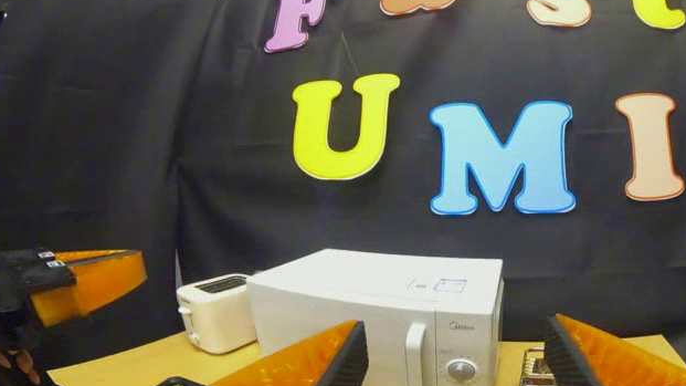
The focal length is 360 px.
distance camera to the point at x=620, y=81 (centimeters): 63
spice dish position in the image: no spice dish in this image
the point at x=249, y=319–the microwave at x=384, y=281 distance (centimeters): 38
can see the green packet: nope
